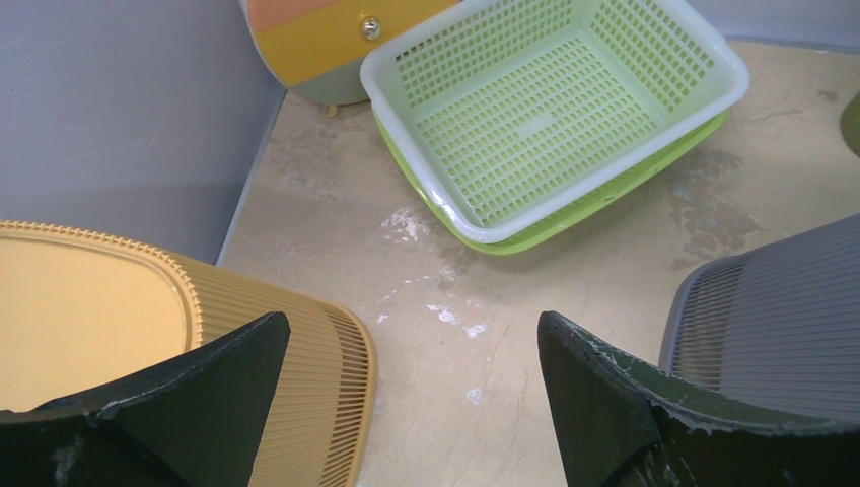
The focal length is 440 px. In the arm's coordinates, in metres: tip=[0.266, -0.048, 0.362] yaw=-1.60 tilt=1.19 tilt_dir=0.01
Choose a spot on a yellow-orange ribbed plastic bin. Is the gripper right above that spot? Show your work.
Yellow-orange ribbed plastic bin: at (84, 278)
Where the gripper would land: (453, 379)
Offset right in the image ≈ -0.175 m
Offset up in the image ≈ 0.030 m
Image right, in the arm's axes = (cos(yaw), sin(yaw)) = (cos(-1.60), sin(-1.60)) = (-0.029, -1.000)
Image up, in the arm's axes = (-sin(yaw), cos(yaw)) = (1.000, -0.029)
Move = offset right × image right + offset up × image up = -0.175 × (-0.029, -1.000) + 0.030 × (1.000, -0.029) = (0.035, 0.174) m
Goal = tip + move = (0.266, -0.048) + (0.035, 0.174) = (0.301, 0.126) m
Length of the move = √(0.035² + 0.174²) = 0.177 m
Lined up (within 0.02 m)? 0.177 ≥ 0.02, so no
